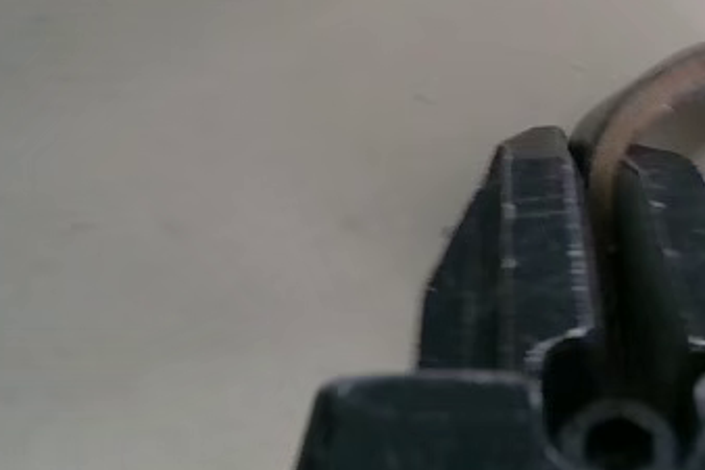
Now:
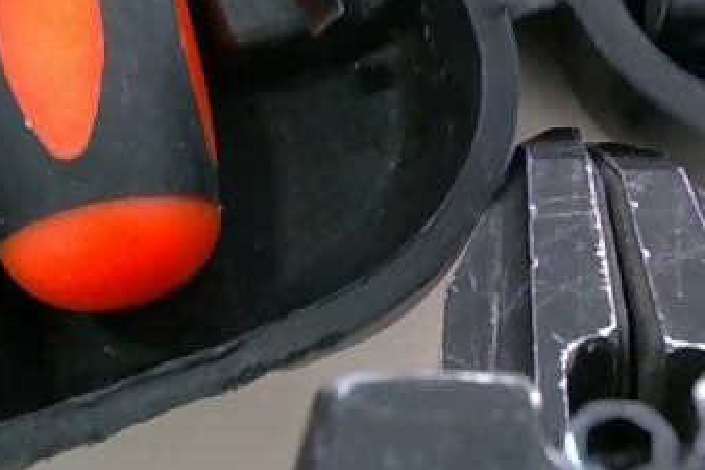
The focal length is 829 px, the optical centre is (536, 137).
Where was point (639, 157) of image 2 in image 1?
on the gripper
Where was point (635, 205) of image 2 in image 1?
moved
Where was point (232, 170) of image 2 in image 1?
out of view
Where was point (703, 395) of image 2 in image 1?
on the gripper
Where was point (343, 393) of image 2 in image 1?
on the gripper
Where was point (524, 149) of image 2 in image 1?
on the gripper
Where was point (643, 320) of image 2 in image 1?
on the gripper
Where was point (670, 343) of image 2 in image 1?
on the gripper
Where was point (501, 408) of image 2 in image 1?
on the gripper
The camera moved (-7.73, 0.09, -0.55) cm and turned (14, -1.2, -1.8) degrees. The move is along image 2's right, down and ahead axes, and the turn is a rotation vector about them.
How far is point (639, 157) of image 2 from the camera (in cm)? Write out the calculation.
Same point in image 1: it moves with the camera, so can't triangulate
Estimated depth ≈ 8.9 cm
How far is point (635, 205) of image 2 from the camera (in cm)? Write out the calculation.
Same point in image 1: it moved, so can't triangulate
Estimated depth ≈ 7.7 cm
